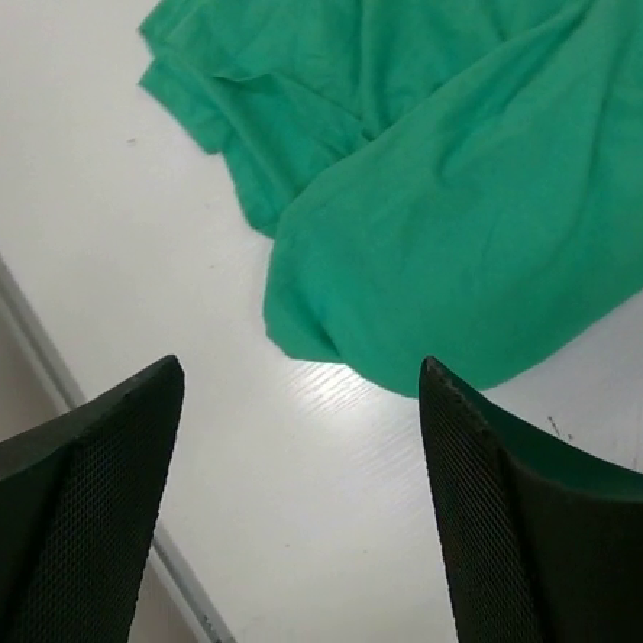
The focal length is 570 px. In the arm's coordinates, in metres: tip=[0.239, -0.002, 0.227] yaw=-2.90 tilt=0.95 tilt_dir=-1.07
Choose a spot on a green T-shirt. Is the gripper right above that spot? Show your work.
Green T-shirt: at (480, 142)
Spot straight below the gripper: (428, 337)
Gap right in the picture ≈ 0.032 m
Gap up in the picture ≈ 0.109 m
Picture right, in the arm's axes = (cos(yaw), sin(yaw)) = (cos(-2.90), sin(-2.90)) = (-0.971, -0.239)
Picture up, in the arm's axes = (-sin(yaw), cos(yaw)) = (0.239, -0.971)
Move = gap right × picture right + gap up × picture up = 0.032 × (-0.971, -0.239) + 0.109 × (0.239, -0.971) = (-0.005, -0.113) m
Goal = tip + move = (0.239, -0.002) + (-0.005, -0.113) = (0.234, -0.115) m
Distance to move = √((-0.005)² + (-0.113)²) = 0.113 m
Lined up (within 0.02 m)? 0.113 ≥ 0.02, so no
